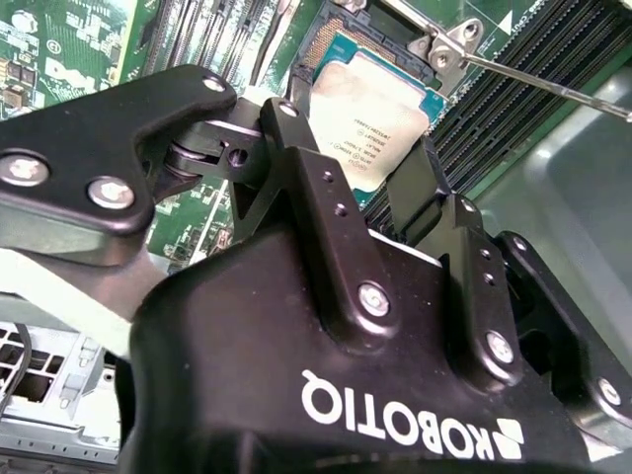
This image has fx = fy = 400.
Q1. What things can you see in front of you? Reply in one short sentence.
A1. I can see a black gripper, a processor chip with a metal lid, a green circuit board, black slots, a metal lever and some grey metal casing.

Q2. How far is the point at (441, 405) to the cpu at (380, 104)?
A2. My estimate is 3.8 inches.

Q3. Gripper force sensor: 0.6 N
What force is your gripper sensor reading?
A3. 0.6 N

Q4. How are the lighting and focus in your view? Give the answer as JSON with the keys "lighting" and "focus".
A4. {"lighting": "bright, with some washed-out areas", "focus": "slightly soft"}

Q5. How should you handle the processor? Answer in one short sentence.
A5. Hold it gently by its edges and avoid touching the contacts underneath.

